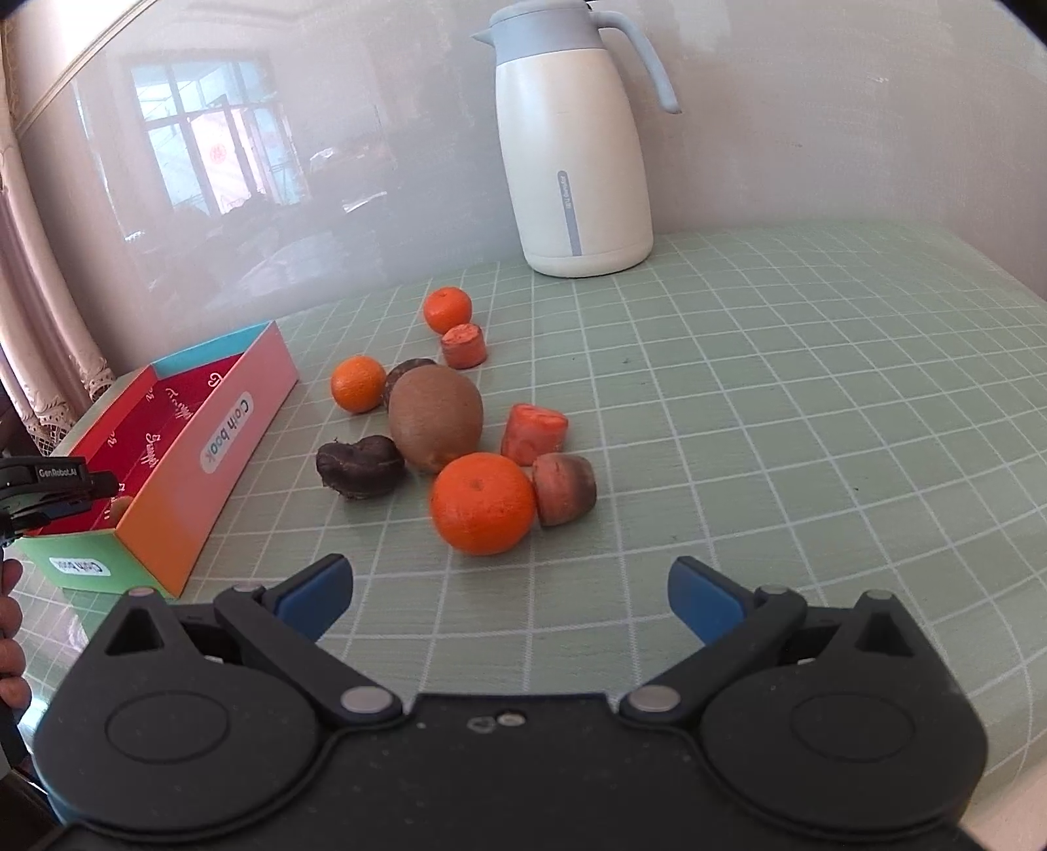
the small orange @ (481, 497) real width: 4.2 centimeters
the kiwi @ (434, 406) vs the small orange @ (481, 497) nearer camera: the small orange
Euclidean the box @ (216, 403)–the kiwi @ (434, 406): 16.3 centimeters
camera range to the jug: 34.6 centimeters
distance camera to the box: 27.9 centimeters
